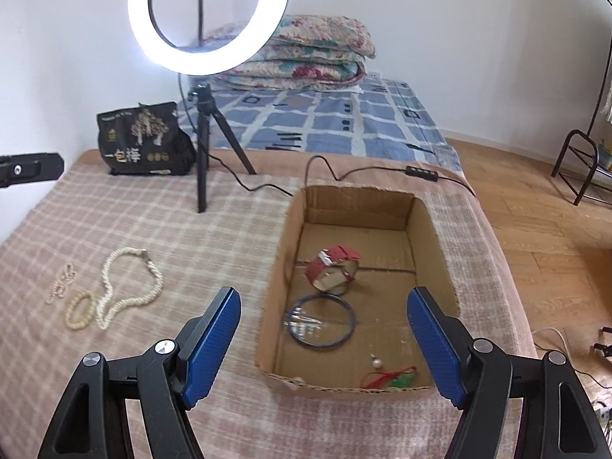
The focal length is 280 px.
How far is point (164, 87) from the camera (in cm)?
86.2
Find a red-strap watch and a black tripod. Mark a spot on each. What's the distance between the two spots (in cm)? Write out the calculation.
Red-strap watch: at (335, 264), depth ≈ 28.2 cm
Black tripod: at (202, 97), depth ≈ 37.5 cm
Offset across the image ≈ 30.8 cm
Depth offset = 37.5 − 28.2 = 9.3 cm
Distance = √(offset across the image² + depth offset²) = √(30.8² + 9.3²) = 32.2 cm
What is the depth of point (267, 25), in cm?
28.3
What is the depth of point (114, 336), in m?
0.235
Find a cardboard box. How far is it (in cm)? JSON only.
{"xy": [388, 225], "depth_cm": 39.4}
